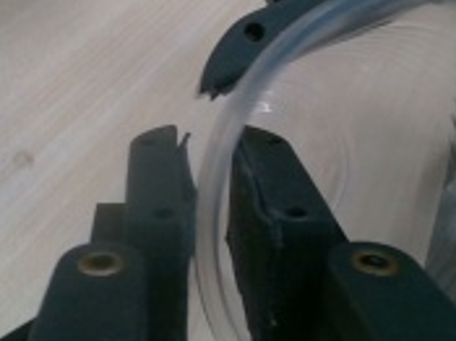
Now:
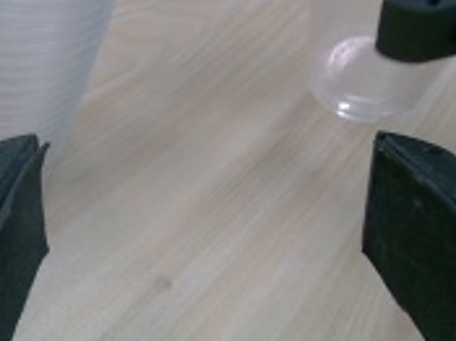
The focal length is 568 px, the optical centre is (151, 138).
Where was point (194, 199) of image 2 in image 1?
[66, 61]
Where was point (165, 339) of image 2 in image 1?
[24, 222]
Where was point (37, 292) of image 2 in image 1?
out of view
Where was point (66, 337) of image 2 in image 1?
out of view
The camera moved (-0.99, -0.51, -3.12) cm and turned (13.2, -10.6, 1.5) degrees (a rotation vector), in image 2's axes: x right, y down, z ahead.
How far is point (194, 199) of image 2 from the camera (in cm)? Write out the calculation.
Match in image 1: (66, 61)
Lens distortion: small
With the camera's turn undone = (66, 61) rotated by (-13.2, 10.6, -1.5) degrees = (172, 194)
Disparity in x = 172 - 194 = -22 px
Pixels from centre = 172 - 151 = 21 px
Depth = (focal length * move right - pixels from centre * move ahead) / disparity = (568 * (-0.99) - 21 * (-3.12)) / (-22) = (-562.32 - (-65.52)) / (-22) = -496.8 / (-22) = 22.6 cm
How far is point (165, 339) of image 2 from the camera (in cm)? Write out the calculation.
Match in image 1: (24, 222)
Lens distortion: small
With the camera's turn undone = (24, 222) rotated by (-13.2, 10.6, -1.5) degrees = (131, 362)
Disparity in x = 131 - 165 = -34 px
Pixels from centre = 131 - 151 = -20 px
Depth = (focal length * move right - pixels from centre * move ahead) / disparity = (568 * (-0.99) - (-20) * (-3.12)) / (-34) = (-562.32 - 62.4) / (-34) = -624.72 / (-34) = 18.4 cm
